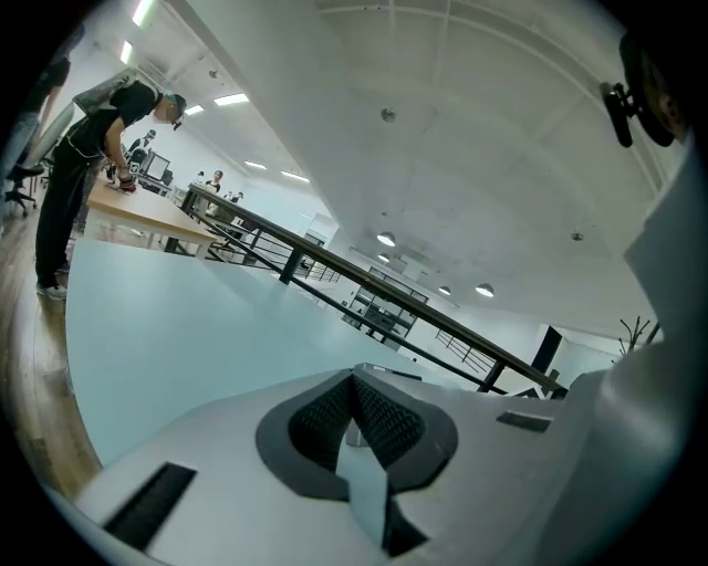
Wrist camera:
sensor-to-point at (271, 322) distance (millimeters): 428
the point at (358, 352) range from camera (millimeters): 547
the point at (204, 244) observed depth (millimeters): 861
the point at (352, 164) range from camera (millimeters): 3023
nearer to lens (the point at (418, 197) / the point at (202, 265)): point at (202, 265)
